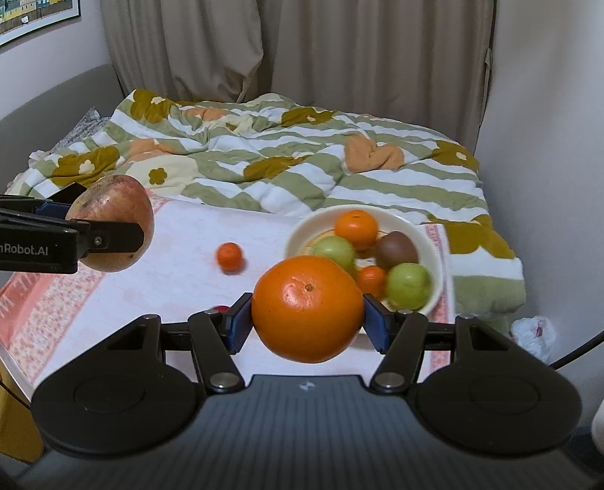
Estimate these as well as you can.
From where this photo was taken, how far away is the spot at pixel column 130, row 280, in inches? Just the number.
13.4

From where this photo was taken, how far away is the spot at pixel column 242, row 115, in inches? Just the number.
45.4

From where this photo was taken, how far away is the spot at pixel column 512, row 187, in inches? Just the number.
32.4

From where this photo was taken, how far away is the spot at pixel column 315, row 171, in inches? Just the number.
31.8

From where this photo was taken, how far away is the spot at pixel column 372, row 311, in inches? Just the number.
4.5

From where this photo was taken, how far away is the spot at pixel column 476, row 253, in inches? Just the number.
19.4

